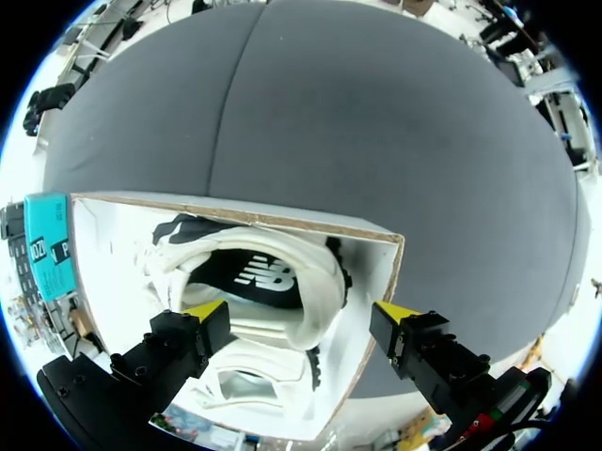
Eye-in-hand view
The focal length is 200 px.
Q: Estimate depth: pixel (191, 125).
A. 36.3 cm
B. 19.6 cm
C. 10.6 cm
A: B.
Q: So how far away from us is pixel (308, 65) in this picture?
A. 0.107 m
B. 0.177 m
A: B.
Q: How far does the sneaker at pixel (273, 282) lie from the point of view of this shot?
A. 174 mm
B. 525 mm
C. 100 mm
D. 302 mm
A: A.
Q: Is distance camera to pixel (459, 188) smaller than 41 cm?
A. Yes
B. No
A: A.
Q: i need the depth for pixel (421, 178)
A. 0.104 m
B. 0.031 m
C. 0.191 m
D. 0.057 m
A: C.
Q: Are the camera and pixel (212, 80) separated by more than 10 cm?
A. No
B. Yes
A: B.
